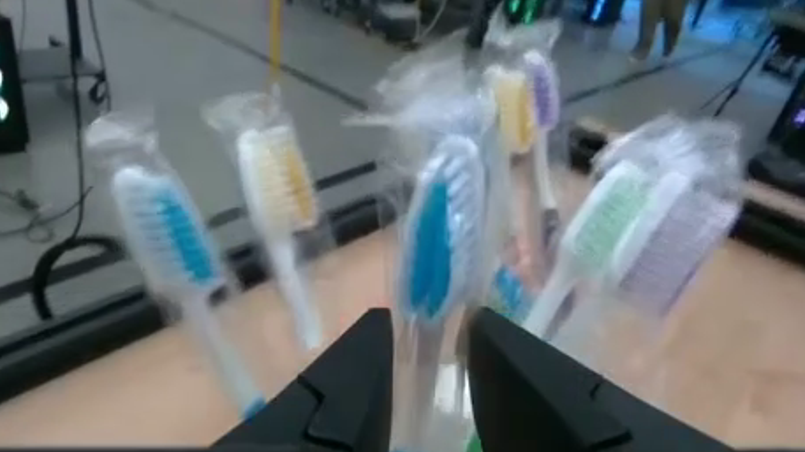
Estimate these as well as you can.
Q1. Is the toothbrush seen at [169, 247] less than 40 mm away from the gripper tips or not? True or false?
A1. False.

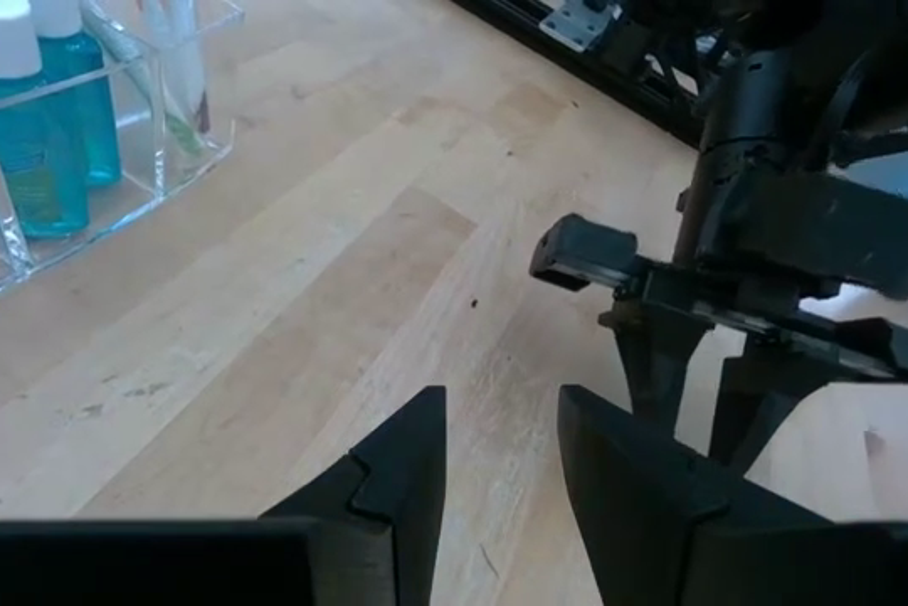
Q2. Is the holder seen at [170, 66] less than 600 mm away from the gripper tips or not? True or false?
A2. True.

